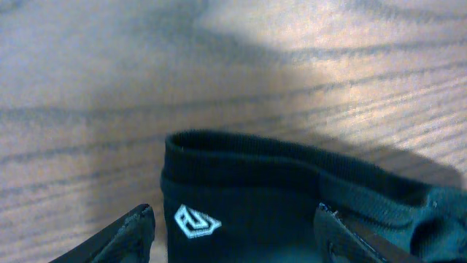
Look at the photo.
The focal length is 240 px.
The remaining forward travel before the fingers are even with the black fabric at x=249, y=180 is 13 millimeters.
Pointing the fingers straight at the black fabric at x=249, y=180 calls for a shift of 7 millimeters right and 8 millimeters up.
